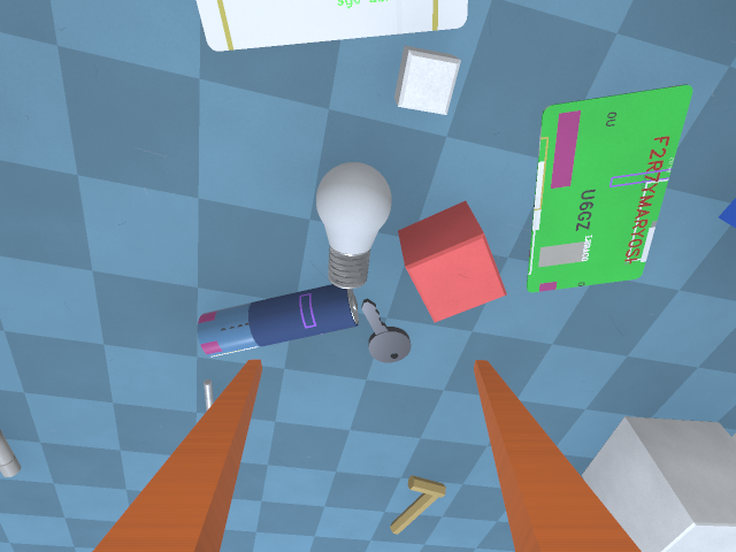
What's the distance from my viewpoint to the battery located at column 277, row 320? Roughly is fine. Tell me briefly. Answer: Maybe 182 mm.
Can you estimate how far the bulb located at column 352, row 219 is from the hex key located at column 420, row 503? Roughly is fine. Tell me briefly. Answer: About 238 mm, straight-line.
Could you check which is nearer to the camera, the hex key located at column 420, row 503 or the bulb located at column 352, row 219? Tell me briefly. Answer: The bulb is nearer the lens.
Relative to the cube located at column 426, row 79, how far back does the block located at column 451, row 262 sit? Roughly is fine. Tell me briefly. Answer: Depth difference is 22 mm.
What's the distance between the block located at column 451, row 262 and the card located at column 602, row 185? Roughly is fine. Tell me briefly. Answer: I get 75 mm.
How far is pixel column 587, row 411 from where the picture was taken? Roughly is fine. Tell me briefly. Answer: About 254 mm.
